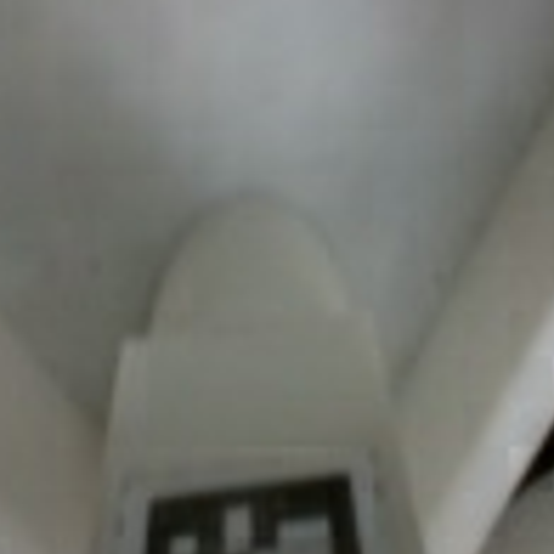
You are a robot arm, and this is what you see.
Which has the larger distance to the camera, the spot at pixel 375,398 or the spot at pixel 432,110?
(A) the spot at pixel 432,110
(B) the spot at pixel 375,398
A
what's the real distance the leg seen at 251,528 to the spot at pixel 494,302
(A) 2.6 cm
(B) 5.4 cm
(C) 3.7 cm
B
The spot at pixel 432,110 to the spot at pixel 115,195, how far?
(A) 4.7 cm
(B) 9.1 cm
A
